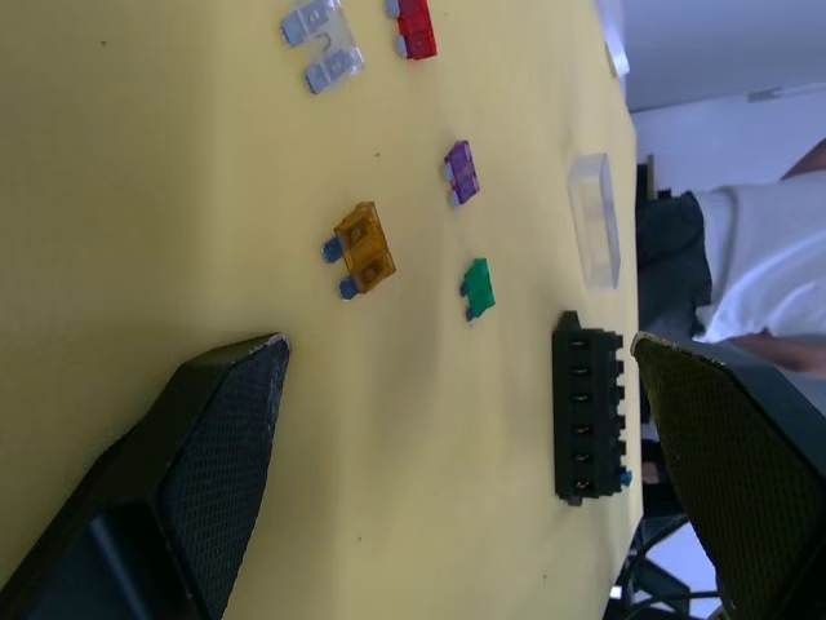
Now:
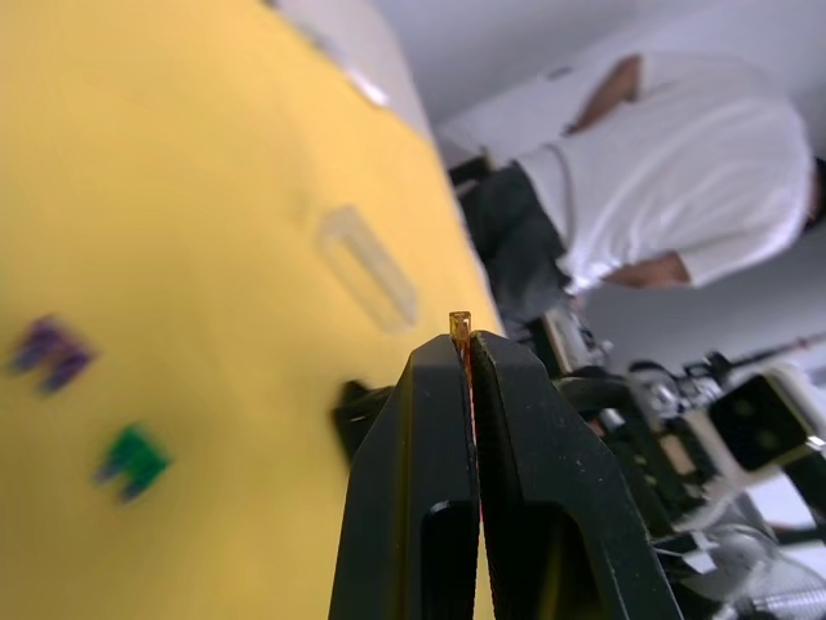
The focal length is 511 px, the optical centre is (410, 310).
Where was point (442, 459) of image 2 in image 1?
on the gripper
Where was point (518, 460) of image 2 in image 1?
on the gripper
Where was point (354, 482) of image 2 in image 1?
on the gripper
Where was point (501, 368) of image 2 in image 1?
on the gripper
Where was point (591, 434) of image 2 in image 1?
on the gripper
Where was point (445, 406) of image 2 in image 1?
on the gripper
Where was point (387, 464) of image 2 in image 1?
on the gripper
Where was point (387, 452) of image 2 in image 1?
on the gripper
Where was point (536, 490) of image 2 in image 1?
on the gripper
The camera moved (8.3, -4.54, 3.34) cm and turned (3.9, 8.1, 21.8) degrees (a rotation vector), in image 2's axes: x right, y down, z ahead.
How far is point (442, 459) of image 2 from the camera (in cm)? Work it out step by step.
In image 1: it moves with the camera, so can't triangulate
Depth ≈ 6.2 cm
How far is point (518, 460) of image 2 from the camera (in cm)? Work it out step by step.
In image 1: it moves with the camera, so can't triangulate
Depth ≈ 6.3 cm
